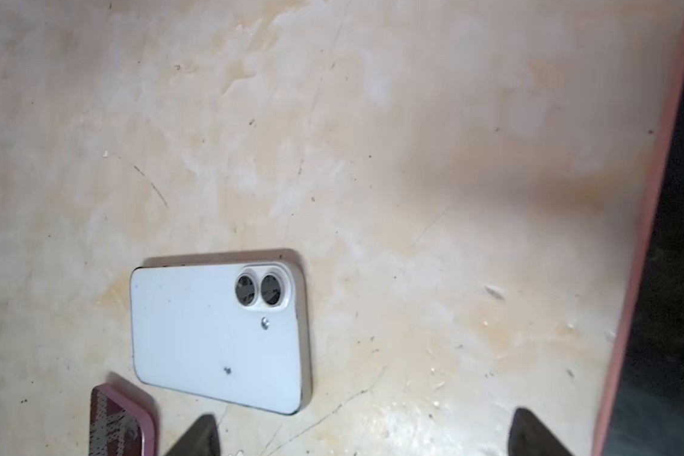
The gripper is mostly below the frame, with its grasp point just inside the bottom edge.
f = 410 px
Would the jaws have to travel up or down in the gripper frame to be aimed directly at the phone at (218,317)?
Down
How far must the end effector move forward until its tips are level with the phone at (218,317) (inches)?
Approx. 4.5 inches
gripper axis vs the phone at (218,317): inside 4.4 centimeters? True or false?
False
